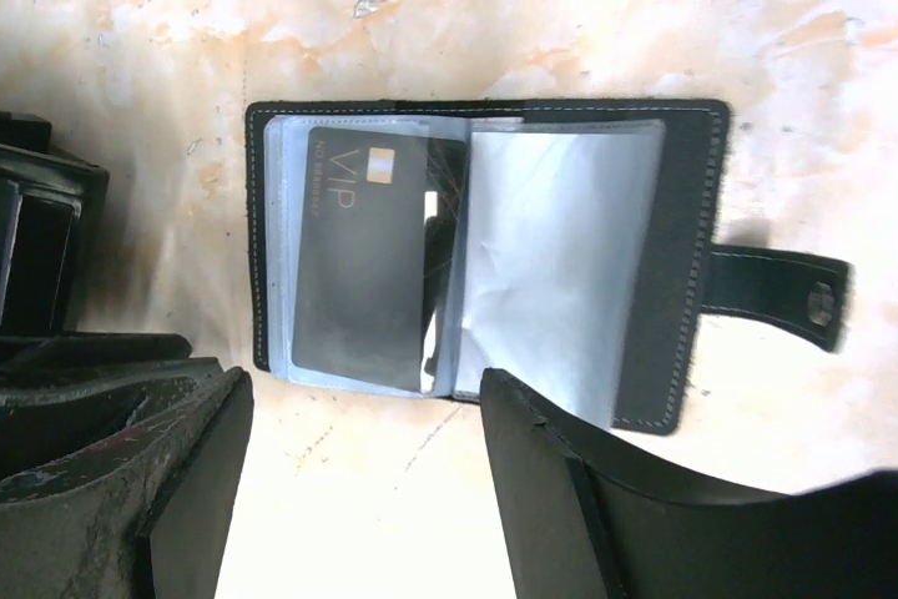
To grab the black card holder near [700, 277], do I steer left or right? right
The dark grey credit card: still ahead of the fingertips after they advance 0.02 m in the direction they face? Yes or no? yes
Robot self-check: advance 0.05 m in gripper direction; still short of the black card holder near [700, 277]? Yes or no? no
